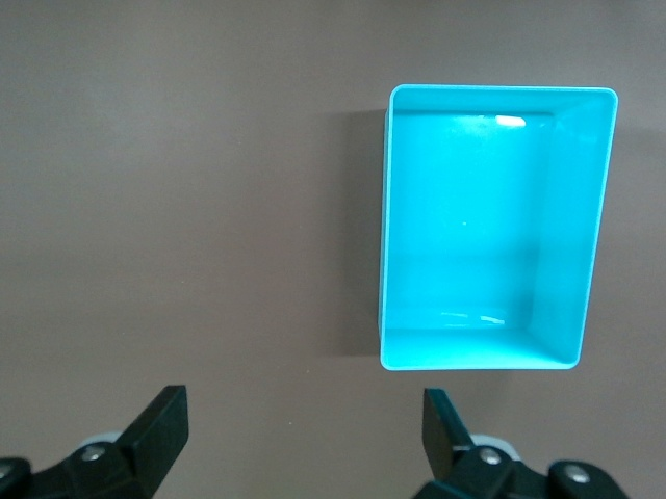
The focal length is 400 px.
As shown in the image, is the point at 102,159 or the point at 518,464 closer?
the point at 518,464

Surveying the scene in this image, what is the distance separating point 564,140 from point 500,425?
0.420 m

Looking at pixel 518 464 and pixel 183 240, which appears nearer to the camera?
pixel 518 464

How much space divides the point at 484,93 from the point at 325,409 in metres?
0.472

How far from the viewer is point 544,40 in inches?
19.50

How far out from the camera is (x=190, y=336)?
568 mm

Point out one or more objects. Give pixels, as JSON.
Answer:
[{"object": "bin", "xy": [390, 218]}]

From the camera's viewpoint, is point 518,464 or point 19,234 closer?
point 518,464

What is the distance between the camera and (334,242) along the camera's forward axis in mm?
544

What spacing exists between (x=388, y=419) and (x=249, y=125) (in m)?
0.464

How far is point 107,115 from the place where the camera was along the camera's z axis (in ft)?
1.654

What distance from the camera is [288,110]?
50.7 centimetres

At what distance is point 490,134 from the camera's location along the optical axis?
519mm

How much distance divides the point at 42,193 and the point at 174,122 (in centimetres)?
20.1

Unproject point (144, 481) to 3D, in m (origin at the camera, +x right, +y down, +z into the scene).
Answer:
(-0.056, 0.067, 0.116)

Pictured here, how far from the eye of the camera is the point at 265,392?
1.934ft

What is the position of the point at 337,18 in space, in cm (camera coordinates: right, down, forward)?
(0.3, -28.4, 48.6)

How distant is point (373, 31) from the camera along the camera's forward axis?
490 mm
